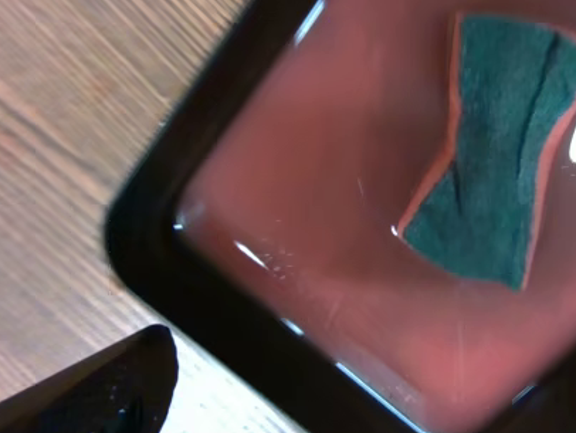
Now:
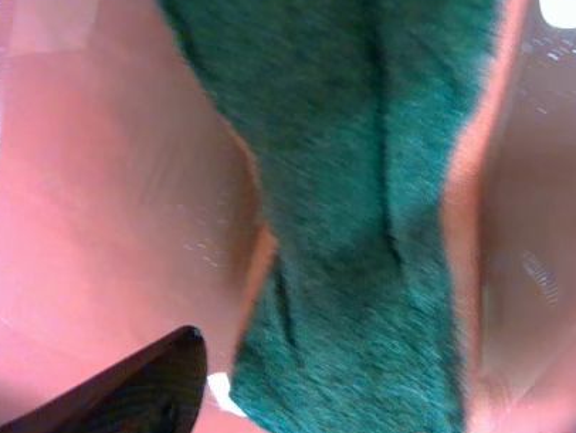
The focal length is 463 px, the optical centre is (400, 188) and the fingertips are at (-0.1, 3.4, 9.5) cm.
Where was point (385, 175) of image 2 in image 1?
[528, 124]
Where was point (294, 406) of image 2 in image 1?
[448, 236]
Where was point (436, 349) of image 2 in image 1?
[522, 224]
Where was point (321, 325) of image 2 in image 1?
[482, 183]
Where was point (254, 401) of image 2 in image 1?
[419, 233]
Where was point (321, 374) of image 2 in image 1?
[472, 215]
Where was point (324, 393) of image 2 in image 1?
[470, 226]
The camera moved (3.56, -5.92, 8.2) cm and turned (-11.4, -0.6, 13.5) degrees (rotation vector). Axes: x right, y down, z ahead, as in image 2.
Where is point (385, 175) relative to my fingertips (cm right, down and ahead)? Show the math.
Match in image 1: (528, 124)
Lens distortion: small
Without the rotation = (528, 124) rotated by (11.4, 0.6, -13.5) degrees = (510, -5)
Shift in y = -5 - 175 = -180 px
Pixels from centre = -5 - 188 = -193 px
Depth = (focal length * move down - pixels from centre * move ahead) / shift = (463 * (-5.92) - (-193) * 8.2) / (-180) = (-2740.96 - (-1582.6)) / (-180) = -1158.36 / (-180) = 6.4 cm
Right of the camera = (x - centre x) * depth / focal length = (385 - 400) * 6.4 / 463 = -0.2 cm
Down from the camera = (y - centre y) * depth / focal length = (175 - 188) * 6.4 / 463 = -0.2 cm
From the fingertips = (right, down, depth) - fingertips = (-0.2, -0.2, 6.4) - (-0.1, 3.4, 9.5) = (-0.1, -3.6, -3.1) cm
Between the fingers? no
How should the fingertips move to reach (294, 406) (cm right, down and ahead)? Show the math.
Match in image 1: (448, 236)
Lens distortion: small
Without the rotation = (448, 236) rotated by (11.4, 0.6, -13.5) degrees = (452, 131)
Shift in y = 131 - 406 = -275 px
Pixels from centre = 131 - 188 = -57 px
Depth = (focal length * move down - pixels from centre * move ahead) / shift = (463 * (-5.92) - (-57) * 8.2) / (-275) = (-2740.96 - (-467.4)) / (-275) = -2273.56 / (-275) = 8.3 cm
Right of the camera = (x - centre x) * depth / focal length = (294 - 400) * 8.3 / 463 = -1.9 cm
Down from the camera = (y - centre y) * depth / focal length = (406 - 188) * 8.3 / 463 = 3.9 cm
From the fingertips = (right, down, depth) - fingertips = (-1.9, 3.9, 8.3) - (-0.1, 3.4, 9.5) = (-1.8, 0.5, -1.2) cm
Between the fingers? yes
